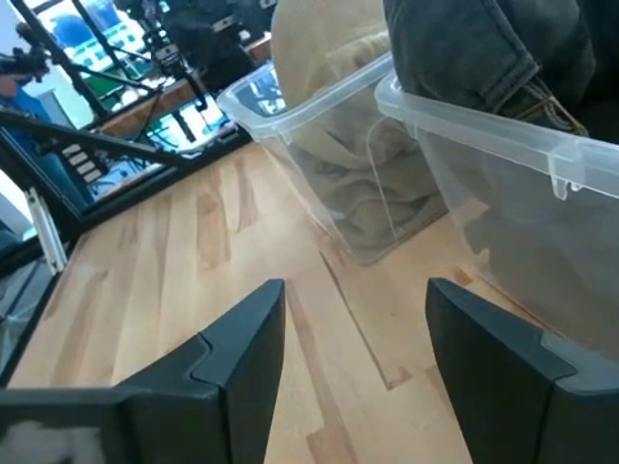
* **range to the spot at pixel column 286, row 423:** 0.271 m
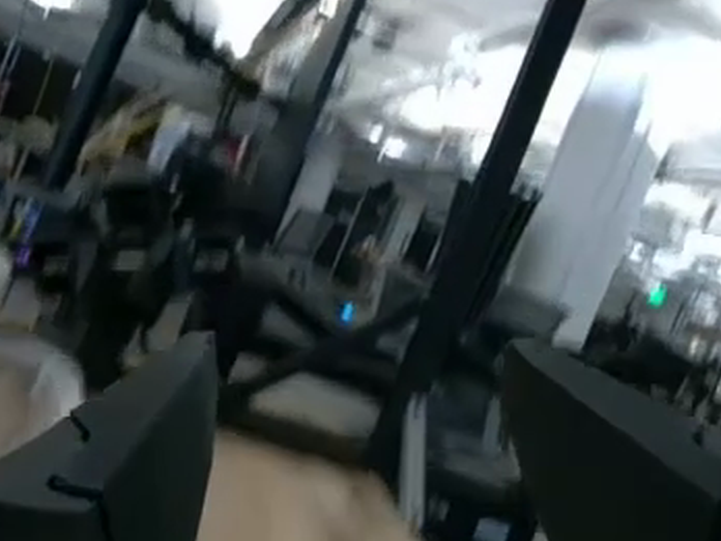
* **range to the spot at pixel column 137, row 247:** 0.609 m
